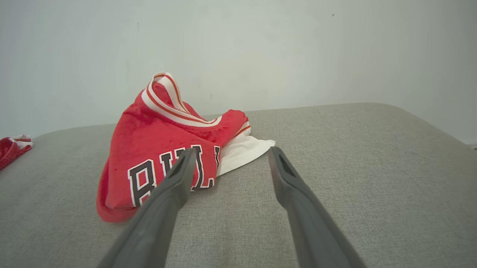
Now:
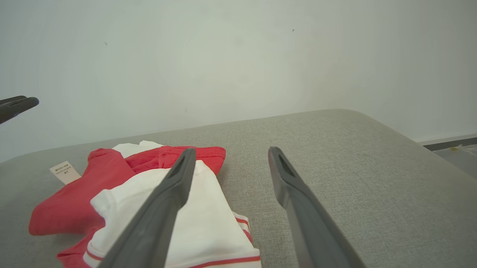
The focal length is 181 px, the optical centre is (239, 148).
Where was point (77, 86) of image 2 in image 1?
[107, 67]
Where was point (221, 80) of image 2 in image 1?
[251, 66]
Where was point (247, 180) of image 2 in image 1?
hidden
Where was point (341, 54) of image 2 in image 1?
[383, 44]
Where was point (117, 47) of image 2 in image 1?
[148, 28]
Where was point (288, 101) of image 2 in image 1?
[319, 92]
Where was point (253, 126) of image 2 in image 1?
[285, 115]
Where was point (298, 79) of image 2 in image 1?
[332, 68]
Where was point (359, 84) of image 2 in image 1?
[399, 78]
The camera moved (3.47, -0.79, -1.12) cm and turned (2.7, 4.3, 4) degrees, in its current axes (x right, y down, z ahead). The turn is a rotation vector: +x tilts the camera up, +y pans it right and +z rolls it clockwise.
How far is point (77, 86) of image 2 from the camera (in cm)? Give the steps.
Same point in image 1: (107, 67)
Lens distortion: too large to triangulate
Depth ≈ 58.9 cm
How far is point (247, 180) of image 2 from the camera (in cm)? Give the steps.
Same point in image 1: hidden, so can't triangulate
Depth ≈ 26.6 cm
